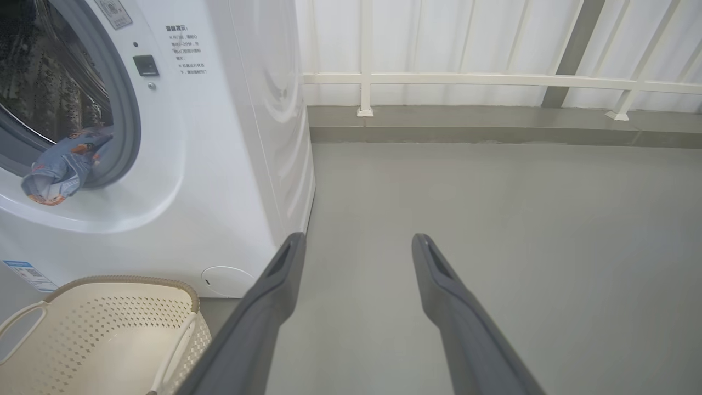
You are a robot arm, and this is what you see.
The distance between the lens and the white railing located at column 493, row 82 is 43.8 inches.
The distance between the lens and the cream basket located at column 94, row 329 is 20.1 inches.
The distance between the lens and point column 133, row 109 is 13.1 inches.
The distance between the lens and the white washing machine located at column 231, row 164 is 14.1 inches.
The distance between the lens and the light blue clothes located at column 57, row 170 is 14.0 inches.
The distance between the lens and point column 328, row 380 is 18.6 inches.
